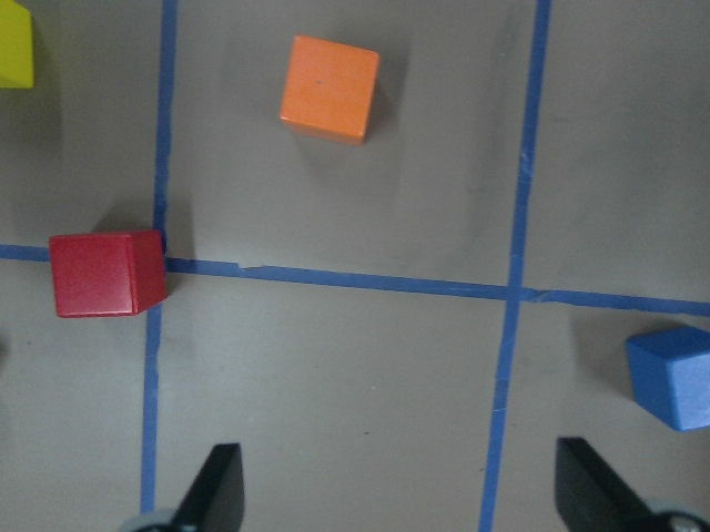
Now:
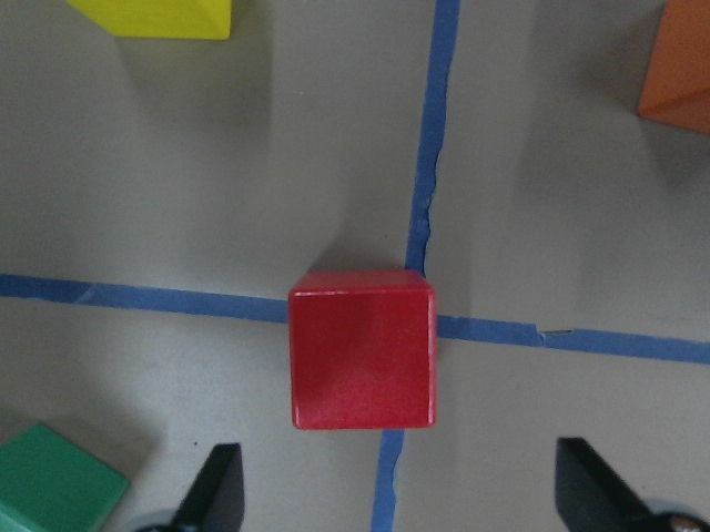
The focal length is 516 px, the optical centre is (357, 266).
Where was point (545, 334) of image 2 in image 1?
[244, 269]
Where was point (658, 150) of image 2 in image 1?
[305, 151]
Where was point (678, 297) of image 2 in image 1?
[326, 244]
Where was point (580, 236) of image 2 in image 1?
[261, 206]
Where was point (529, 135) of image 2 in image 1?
[224, 144]
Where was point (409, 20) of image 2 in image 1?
[144, 74]
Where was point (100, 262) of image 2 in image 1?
out of view
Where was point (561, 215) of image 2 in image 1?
[248, 193]
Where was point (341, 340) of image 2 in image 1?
[79, 265]
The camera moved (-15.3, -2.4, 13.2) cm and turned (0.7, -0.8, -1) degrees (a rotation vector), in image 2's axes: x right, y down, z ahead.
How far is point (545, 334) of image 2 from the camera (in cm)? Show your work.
Match in image 1: (244, 269)
Lens distortion: small
Without the rotation = (244, 269) rotated by (-0.7, 0.8, 1) degrees = (251, 273)
Parallax in x = 251 - 545 = -294 px
Pixels from centre = 251 - 357 = -106 px
Depth = (focal length * move right - pixels from centre * move ahead) / parallax = (516 * (-15.3) - (-106) * 13.2) / (-294) = (-7894.8 - (-1399.2)) / (-294) = -6495.6 / (-294) = 22.1 cm
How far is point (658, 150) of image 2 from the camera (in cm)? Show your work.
Match in image 1: (305, 151)
Lens distortion: small
Without the rotation = (305, 151) rotated by (-0.7, 0.8, 1) degrees = (314, 157)
Parallax in x = 314 - 658 = -344 px
Pixels from centre = 314 - 357 = -43 px
Depth = (focal length * move right - pixels from centre * move ahead) / parallax = (516 * (-15.3) - (-43) * 13.2) / (-344) = (-7894.8 - (-567.6)) / (-344) = -7327.2 / (-344) = 21.3 cm
